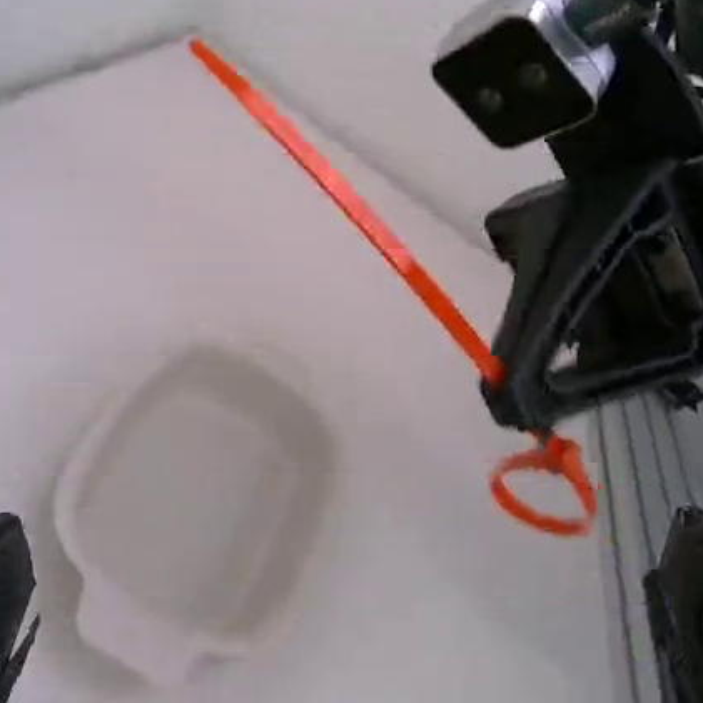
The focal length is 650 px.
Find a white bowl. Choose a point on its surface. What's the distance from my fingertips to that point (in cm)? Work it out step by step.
Where the fingertips would meet: at (348, 545), depth ≈ 9.5 cm
White bowl: at (199, 505), depth ≈ 39.7 cm
Forward = object depth − fingertip depth = 39.7 − 9.5 = 30.2 cm
Right of the fingertips ≈ -8.9 cm
Down from the fingertips ≈ 8.5 cm
Total distance = √(forward² + right² + down²) = √(30.2² + (-8.9)² + 8.5²) = 32.6 cm
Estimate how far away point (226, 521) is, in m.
0.398
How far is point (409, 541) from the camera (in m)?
0.475
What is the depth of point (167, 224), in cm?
57.0
